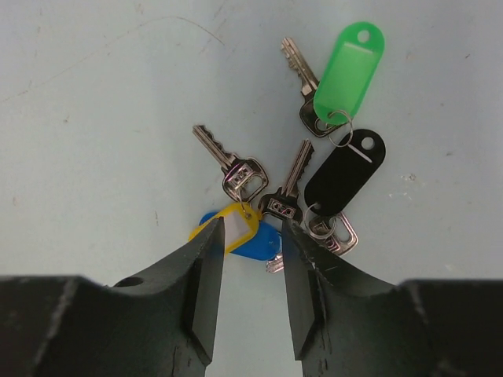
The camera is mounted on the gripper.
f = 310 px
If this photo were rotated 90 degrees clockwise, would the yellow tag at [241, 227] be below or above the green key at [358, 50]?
above
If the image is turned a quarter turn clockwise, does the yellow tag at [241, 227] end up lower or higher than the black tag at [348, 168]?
higher
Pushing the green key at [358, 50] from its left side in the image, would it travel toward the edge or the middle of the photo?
the edge
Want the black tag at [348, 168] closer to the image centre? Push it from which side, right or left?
right
